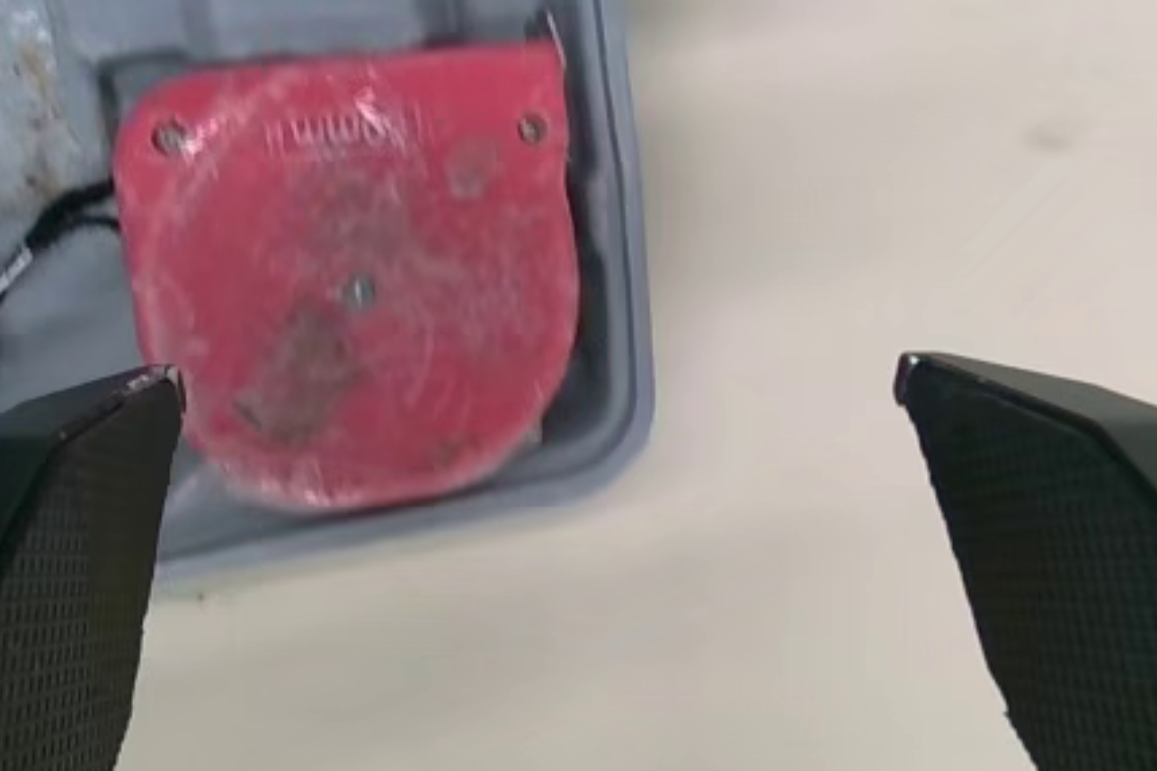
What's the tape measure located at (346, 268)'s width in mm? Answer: It's about 59 mm across.
